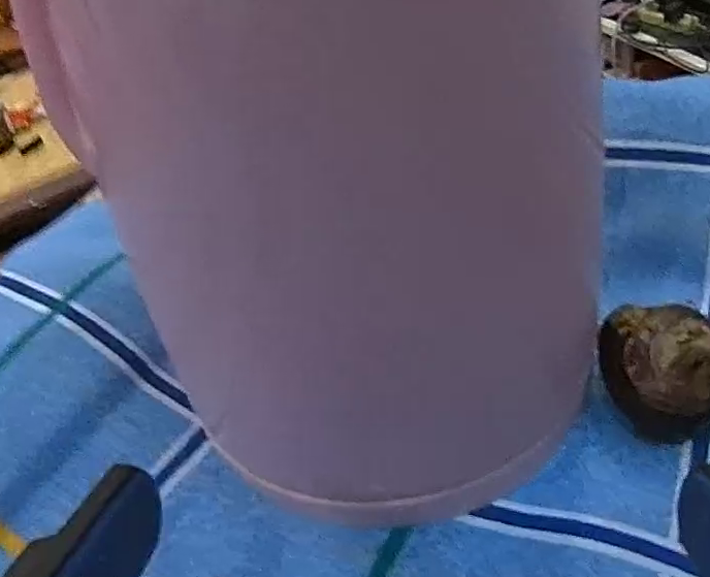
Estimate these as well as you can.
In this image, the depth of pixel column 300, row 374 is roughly 13.9cm.
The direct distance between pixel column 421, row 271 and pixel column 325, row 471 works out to 6.6cm.
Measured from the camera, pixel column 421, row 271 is 12.3cm away.
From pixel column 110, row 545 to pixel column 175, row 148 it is 7.0cm.
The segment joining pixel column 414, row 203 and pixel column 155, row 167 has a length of 5.0cm.
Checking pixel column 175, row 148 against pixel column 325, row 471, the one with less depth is pixel column 175, row 148.
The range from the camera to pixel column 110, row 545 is 9.1cm.
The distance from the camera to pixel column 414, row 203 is 11.4cm.
